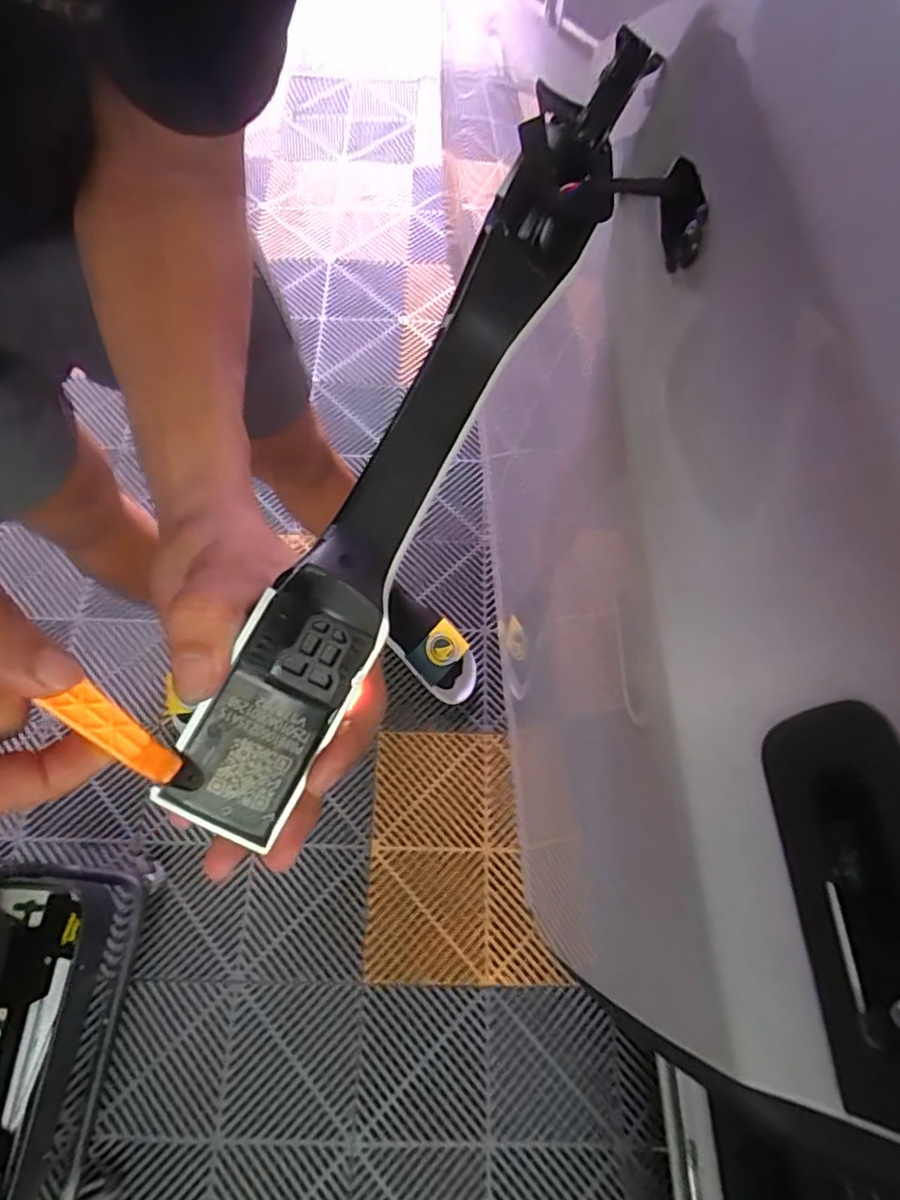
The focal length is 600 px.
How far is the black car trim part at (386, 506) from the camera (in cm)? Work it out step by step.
Edges: (660, 55), (229, 841)
Physical span ≈ 31.7 cm
Span in pixels = √((660 − 229)² + (841 − 55)²) = 896 px
Depth = focal length × physical span ÷ span in pixels = 600 × 31.7 ÷ 896 = 21.2 cm
